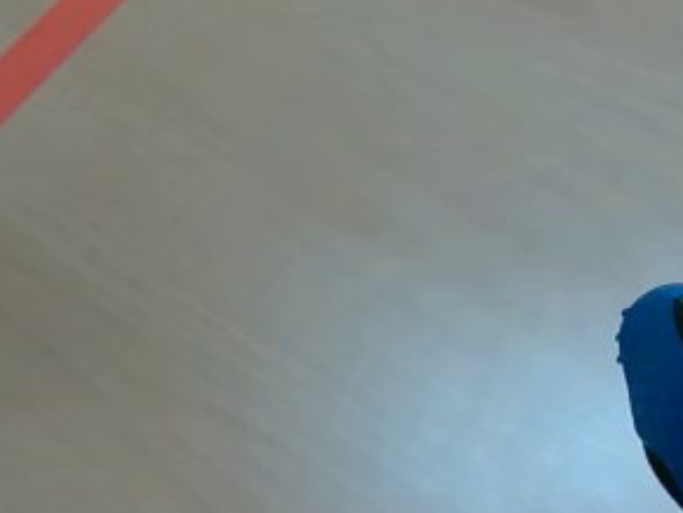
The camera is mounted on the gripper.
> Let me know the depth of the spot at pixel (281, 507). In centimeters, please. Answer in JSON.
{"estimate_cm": 28.3}
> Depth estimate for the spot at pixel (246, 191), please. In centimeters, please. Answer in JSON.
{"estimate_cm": 33.2}
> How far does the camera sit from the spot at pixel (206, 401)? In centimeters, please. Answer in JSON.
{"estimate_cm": 29.5}
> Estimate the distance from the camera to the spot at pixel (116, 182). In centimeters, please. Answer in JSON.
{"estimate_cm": 32.8}
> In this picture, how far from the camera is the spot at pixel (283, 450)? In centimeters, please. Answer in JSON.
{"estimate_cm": 29.1}
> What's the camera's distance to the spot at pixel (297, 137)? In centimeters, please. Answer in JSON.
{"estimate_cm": 34.5}
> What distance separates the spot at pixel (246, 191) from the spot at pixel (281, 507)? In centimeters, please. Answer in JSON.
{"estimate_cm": 11.3}
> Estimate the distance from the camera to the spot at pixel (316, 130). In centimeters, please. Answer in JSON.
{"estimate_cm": 34.7}
